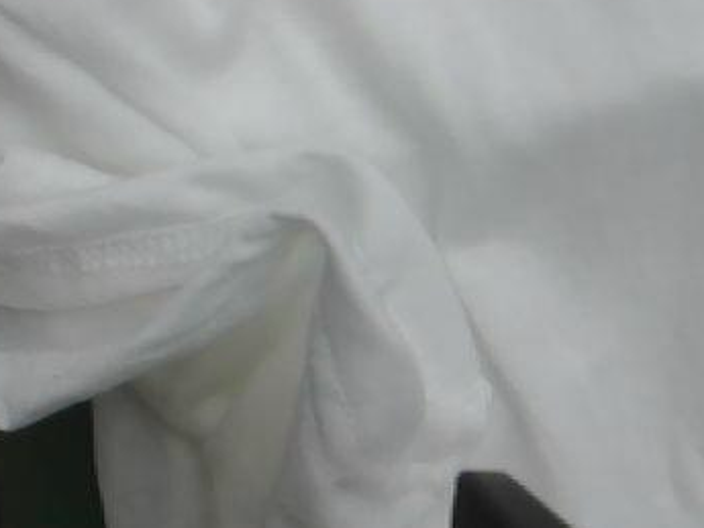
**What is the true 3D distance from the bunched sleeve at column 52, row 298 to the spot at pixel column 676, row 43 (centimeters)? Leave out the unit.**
13.2

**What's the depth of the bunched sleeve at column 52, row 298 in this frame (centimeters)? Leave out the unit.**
18.5

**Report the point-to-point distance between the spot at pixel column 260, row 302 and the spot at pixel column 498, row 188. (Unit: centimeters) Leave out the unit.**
5.6

